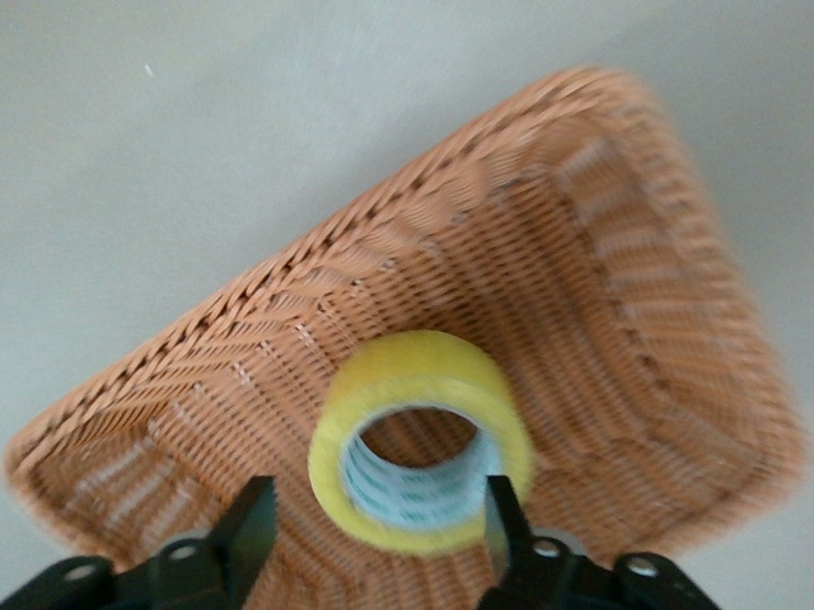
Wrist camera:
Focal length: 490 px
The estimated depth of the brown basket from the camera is 25 centimeters.
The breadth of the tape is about 10 centimeters.
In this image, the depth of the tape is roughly 26 centimeters.
